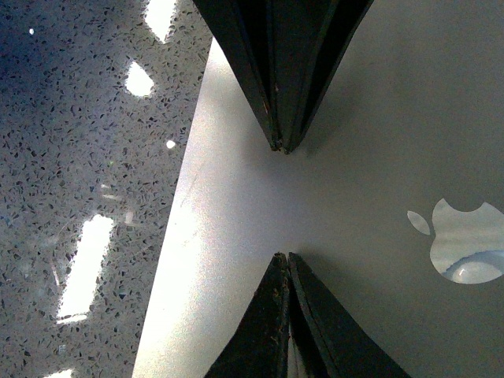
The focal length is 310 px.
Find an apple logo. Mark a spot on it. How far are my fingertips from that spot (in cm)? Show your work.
Where the fingertips would meet: pixel (277, 263), depth ~ 10.0 cm
Apple logo: pixel (468, 244), depth ~ 10.7 cm
Ahead = object depth - fingertip depth = 10.7 - 10.0 = 0.7 cm
Right of the fingertips ~ 6.6 cm
Down from the fingertips ~ -0.5 cm
Total distance = sqrt(ahead**2 + right**2 + down**2) = sqrt(0.7**2 + 6.6**2 + (-0.5)**2) = 6.7 cm
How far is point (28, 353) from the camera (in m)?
0.124
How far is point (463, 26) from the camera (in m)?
0.127
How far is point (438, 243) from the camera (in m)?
0.107
